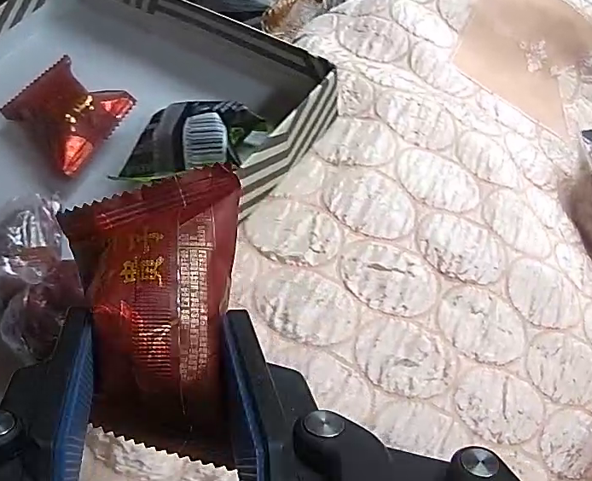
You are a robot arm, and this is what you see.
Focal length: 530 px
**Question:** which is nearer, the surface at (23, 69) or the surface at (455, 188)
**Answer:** the surface at (455, 188)

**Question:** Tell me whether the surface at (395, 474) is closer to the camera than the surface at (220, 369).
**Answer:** yes

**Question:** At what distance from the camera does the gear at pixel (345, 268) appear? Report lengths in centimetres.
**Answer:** not in this picture

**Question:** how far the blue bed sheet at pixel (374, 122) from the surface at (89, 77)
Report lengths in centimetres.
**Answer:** no blue bed sheet in this image

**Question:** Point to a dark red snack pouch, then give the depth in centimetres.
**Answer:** (157, 275), 11.2cm

